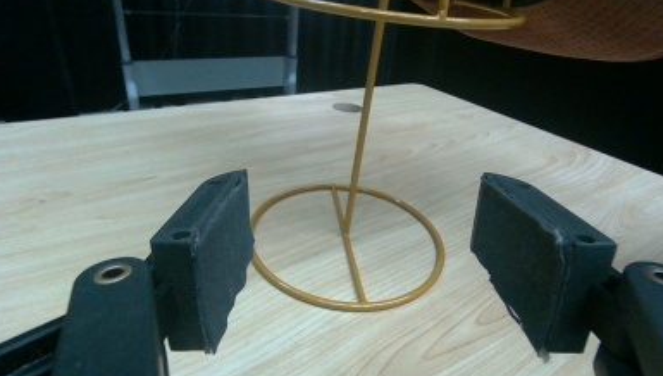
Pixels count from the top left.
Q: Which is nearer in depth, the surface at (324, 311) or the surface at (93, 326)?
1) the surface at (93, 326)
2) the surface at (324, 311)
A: 1) the surface at (93, 326)
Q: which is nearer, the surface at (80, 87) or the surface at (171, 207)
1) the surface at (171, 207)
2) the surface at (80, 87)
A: 1) the surface at (171, 207)
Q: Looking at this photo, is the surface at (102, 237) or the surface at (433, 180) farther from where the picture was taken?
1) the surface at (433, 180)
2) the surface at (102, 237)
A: 1) the surface at (433, 180)
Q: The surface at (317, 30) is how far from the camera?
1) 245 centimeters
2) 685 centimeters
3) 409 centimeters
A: 1) 245 centimeters
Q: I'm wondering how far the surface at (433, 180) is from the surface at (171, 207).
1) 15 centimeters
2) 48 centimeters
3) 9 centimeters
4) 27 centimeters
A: 4) 27 centimeters
